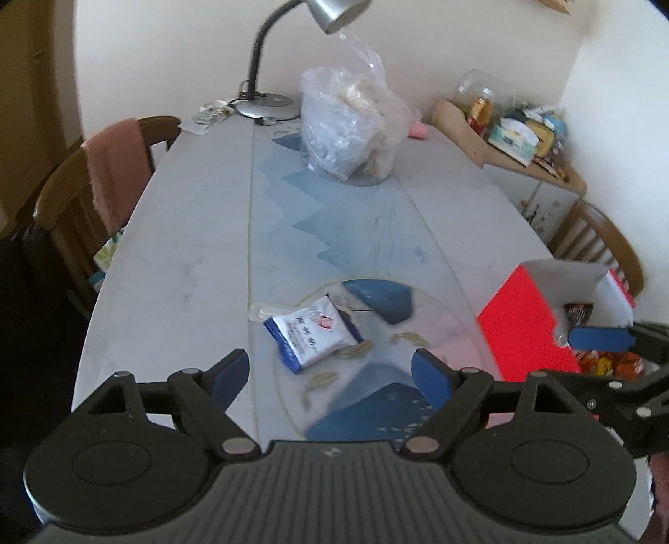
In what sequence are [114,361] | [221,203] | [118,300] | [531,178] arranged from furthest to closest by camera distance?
1. [531,178]
2. [221,203]
3. [118,300]
4. [114,361]

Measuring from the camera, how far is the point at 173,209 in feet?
1.390

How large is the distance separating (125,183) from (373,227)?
57.1 centimetres

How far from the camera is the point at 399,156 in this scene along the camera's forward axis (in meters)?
0.688

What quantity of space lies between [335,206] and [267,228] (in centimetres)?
12.5

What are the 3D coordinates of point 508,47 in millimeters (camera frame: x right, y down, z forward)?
(655, -850, 772)

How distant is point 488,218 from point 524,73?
0.843m

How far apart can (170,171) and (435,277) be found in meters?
0.482

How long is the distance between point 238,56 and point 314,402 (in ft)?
3.083

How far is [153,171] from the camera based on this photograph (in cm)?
65.7

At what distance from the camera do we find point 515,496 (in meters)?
0.039

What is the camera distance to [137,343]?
0.277m

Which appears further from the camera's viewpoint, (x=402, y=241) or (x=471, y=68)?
(x=471, y=68)

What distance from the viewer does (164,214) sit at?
0.412 meters

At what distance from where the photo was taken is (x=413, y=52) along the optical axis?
798mm

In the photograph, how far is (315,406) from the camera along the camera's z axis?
0.913 ft

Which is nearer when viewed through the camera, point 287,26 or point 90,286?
point 90,286

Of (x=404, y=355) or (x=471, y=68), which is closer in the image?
(x=404, y=355)

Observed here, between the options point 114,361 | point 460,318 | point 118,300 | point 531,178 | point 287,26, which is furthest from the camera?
point 531,178

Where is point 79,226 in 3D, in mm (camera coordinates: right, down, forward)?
(-539, -113, 503)

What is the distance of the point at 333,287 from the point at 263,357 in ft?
0.418

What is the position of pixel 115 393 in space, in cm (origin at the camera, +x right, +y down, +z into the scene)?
(-6.6, 3.5, 7.5)

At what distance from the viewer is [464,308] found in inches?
15.79
